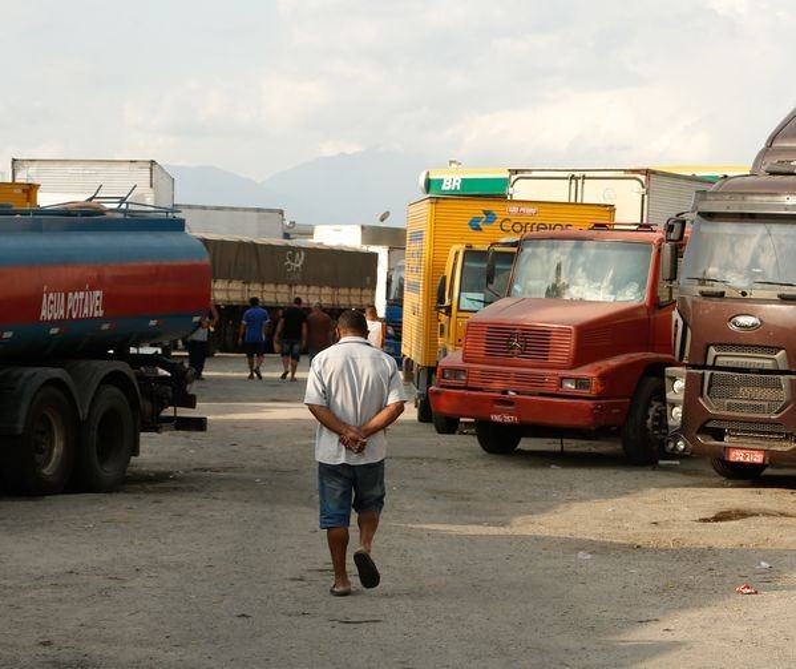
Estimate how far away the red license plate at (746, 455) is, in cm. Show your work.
Edge pixels: (726, 454), (765, 458)
True size ≈ 39.5 cm
Size in the image = sqrt((765 - 726)^2 + (458 - 454)^2) = 39 px
Focal length ≈ 1720 px
Depth = focal length * true size / size in the image = 1720 * 39.5 / 39 = 1742.1 cm
